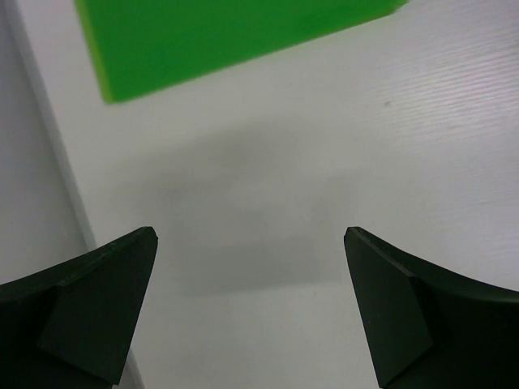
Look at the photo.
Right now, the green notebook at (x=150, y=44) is 19.0 cm from the gripper tips.
